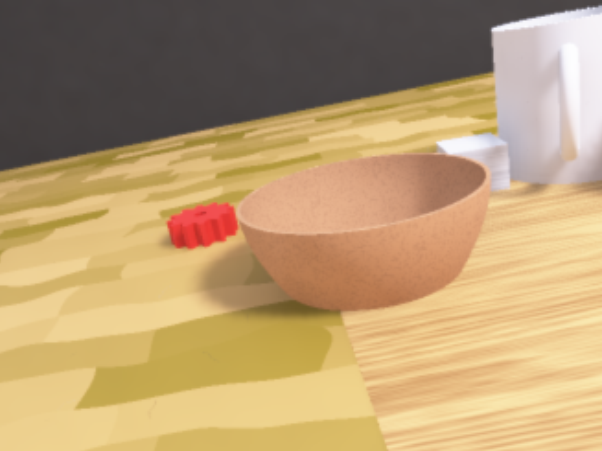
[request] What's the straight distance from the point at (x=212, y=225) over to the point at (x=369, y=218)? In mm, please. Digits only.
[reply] 105
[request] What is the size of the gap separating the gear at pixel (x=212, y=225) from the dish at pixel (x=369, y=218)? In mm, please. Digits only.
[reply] 60
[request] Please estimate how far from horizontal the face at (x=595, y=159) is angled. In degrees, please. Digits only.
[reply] 90
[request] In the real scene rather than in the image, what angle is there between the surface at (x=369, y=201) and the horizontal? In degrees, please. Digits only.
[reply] 68
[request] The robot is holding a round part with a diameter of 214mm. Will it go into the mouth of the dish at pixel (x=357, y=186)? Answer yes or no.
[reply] no
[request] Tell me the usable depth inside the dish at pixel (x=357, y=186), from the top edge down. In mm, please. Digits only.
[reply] 40
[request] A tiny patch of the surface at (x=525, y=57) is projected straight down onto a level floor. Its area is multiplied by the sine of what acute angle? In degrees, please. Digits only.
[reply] 0
